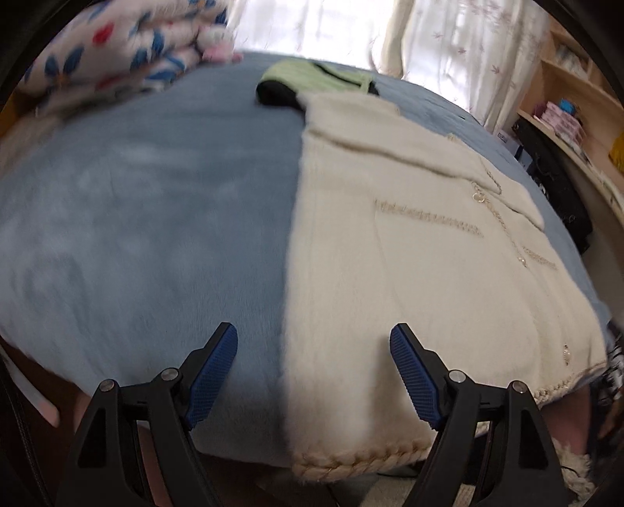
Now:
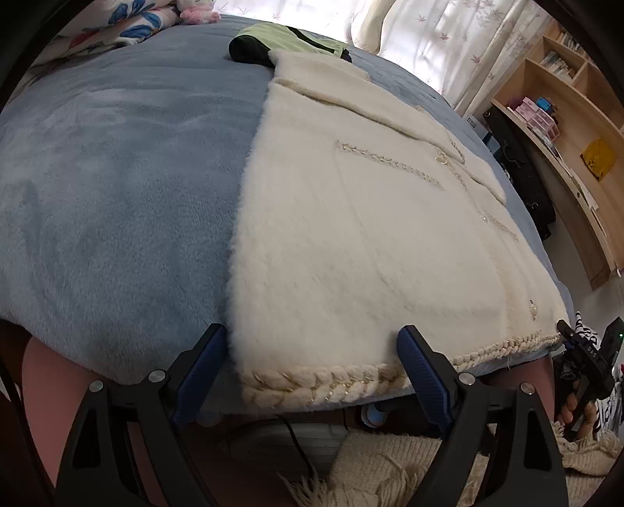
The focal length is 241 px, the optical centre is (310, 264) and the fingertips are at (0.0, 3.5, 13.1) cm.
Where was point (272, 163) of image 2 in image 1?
[313, 238]
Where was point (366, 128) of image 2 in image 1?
[402, 175]
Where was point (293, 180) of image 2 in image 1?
[335, 258]
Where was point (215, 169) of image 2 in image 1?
[257, 251]
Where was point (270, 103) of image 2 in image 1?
[306, 162]
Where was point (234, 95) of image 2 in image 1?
[268, 152]
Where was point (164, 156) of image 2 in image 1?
[206, 235]
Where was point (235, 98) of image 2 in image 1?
[269, 156]
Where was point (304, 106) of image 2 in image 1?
[339, 160]
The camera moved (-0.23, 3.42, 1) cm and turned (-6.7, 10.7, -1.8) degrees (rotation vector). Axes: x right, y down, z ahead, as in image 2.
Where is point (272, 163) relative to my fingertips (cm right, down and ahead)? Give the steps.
Same point in image 1: (313, 238)
Lens distortion: too large to triangulate
Estimated depth ≈ 15.5 cm
Right of the camera ≈ -2.6 cm
Down from the camera ≈ -7.0 cm
Offset = (right, down, depth) − fingertips = (-2.6, -7.0, 15.5) − (0.0, 3.5, 13.1) = (-2.6, -10.5, 2.4) cm
Would the fingertips close on that exact spot? no
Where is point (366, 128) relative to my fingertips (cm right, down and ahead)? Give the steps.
Same point in image 1: (402, 175)
Lens distortion: too large to triangulate
Estimated depth ≈ 26.8 cm
Right of the camera ≈ 7.2 cm
Down from the camera ≈ -17.6 cm
Offset = (right, down, depth) − fingertips = (7.2, -17.6, 26.8) − (0.0, 3.5, 13.1) = (7.2, -21.1, 13.7) cm
Would the fingertips close on that exact spot? no
